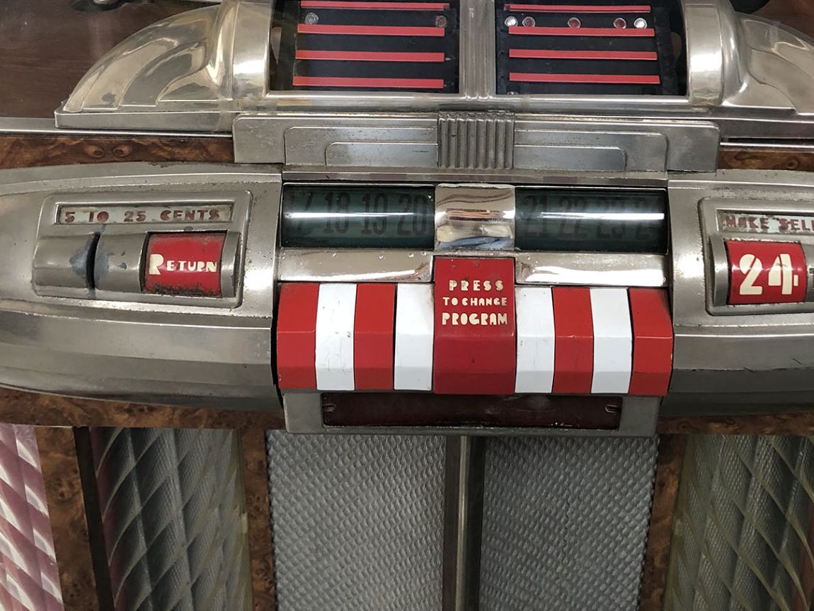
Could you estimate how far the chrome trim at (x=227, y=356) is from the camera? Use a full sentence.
The z-distance from the camera to the chrome trim at (x=227, y=356) is 98.6 centimetres.
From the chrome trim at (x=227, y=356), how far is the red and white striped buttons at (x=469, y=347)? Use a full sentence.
The distance of the chrome trim at (x=227, y=356) from the red and white striped buttons at (x=469, y=347) is about 15.2 centimetres.
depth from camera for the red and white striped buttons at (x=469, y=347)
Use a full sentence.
The red and white striped buttons at (x=469, y=347) lies at roughly 96.7 centimetres from the camera.
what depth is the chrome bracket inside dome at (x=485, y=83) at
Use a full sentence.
The chrome bracket inside dome at (x=485, y=83) sits 100.9 centimetres from the camera.
